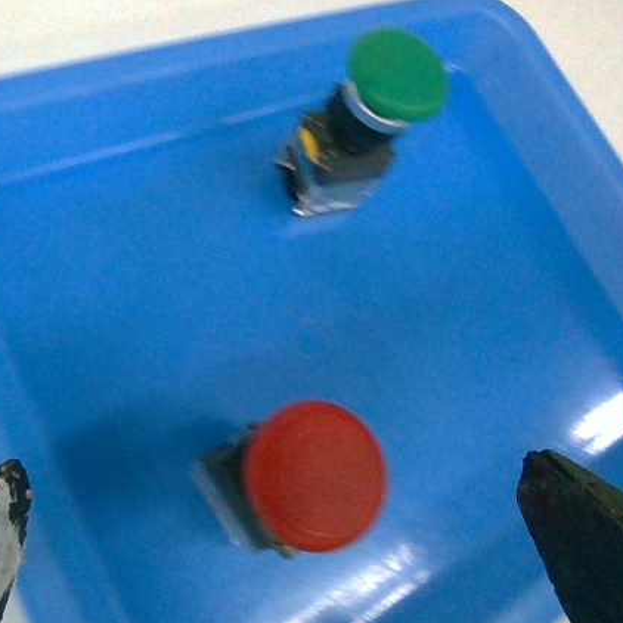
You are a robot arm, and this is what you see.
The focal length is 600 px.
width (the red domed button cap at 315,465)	0.037 meters
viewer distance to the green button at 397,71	0.205 meters
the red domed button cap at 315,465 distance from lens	0.154 meters
